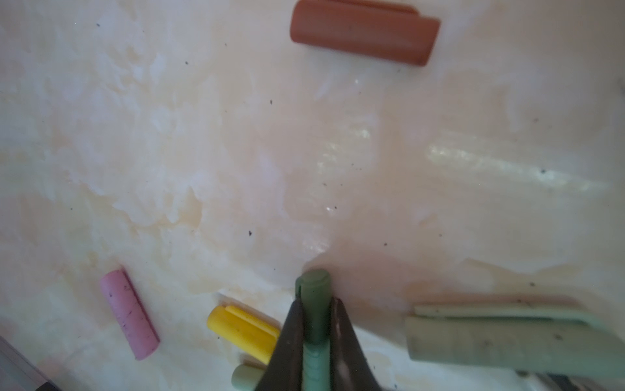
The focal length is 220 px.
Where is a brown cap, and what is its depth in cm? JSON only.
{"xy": [385, 30], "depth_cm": 6.2}
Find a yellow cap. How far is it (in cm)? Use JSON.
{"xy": [250, 333], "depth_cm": 10.9}
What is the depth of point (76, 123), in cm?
13.1
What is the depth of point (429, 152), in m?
0.07
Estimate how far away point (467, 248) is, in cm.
7.4
